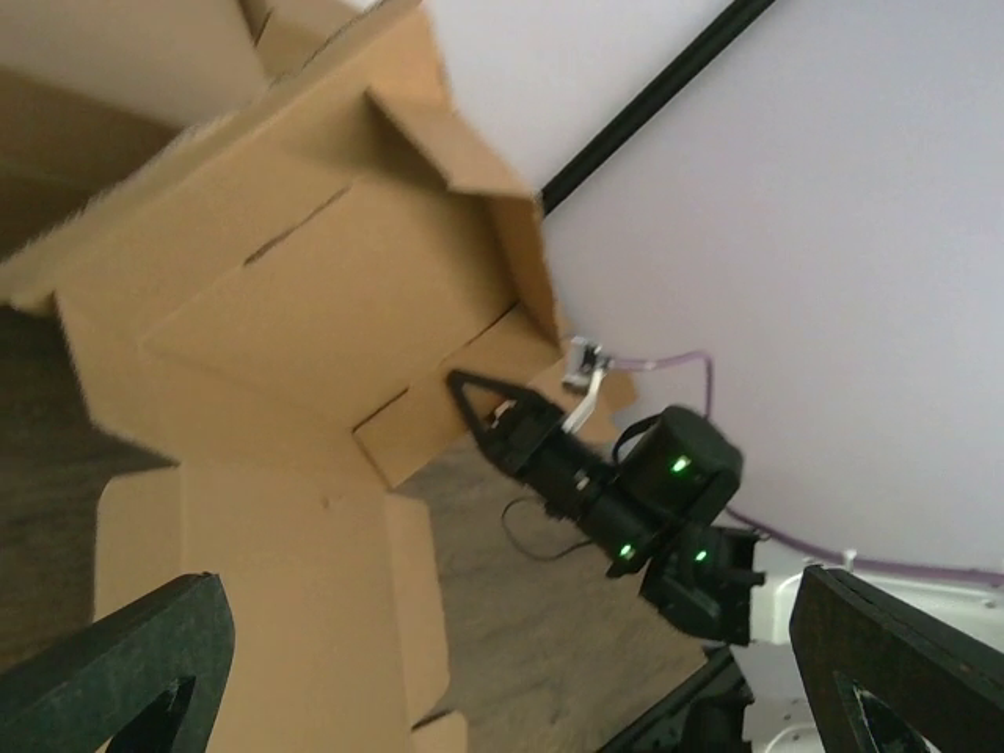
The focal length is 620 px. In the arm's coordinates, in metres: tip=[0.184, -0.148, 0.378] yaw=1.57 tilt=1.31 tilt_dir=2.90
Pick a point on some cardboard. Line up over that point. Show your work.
Cardboard: at (325, 565)
Spot straight below the gripper: below the picture
Gap right in the picture ≈ 0.082 m
Gap up in the picture ≈ 0.142 m
Picture right, in the arm's axes = (cos(yaw), sin(yaw)) = (cos(1.57), sin(1.57)) = (0.001, 1.000)
Picture up, in the arm's axes = (-sin(yaw), cos(yaw)) = (-1.000, 0.001)
Move = gap right * picture right + gap up * picture up = 0.082 * (0.001, 1.000) + 0.142 * (-1.000, 0.001) = (-0.142, 0.082) m
Target = tip + move = (0.184, -0.148) + (-0.142, 0.082) = (0.042, -0.066) m
Length of the move = sqrt((-0.142)^2 + 0.082^2) = 0.164 m
Lined up before the move (within 0.02 m)? 0.164 >= 0.02, so no
